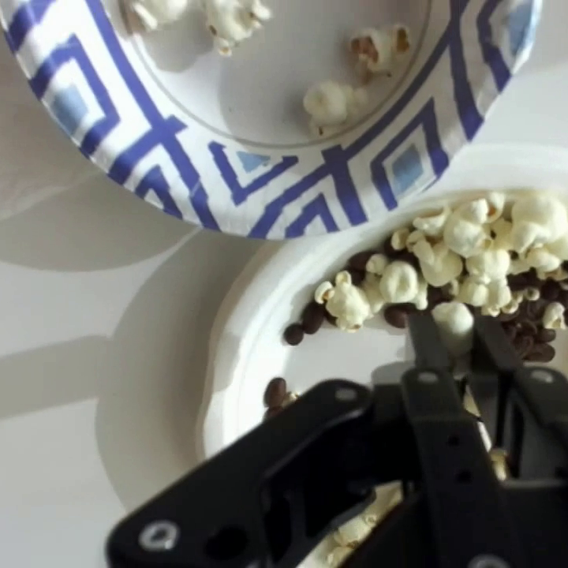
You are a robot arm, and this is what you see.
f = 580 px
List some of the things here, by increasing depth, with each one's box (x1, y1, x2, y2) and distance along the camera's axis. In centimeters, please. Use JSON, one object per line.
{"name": "dark brown bean", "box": [383, 305, 408, 329], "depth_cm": 21.9}
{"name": "dark brown bean", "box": [301, 301, 326, 334], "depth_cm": 21.9}
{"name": "dark brown bean", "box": [283, 323, 305, 346], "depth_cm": 22.2}
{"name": "dark brown bean", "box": [263, 377, 287, 408], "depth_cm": 23.2}

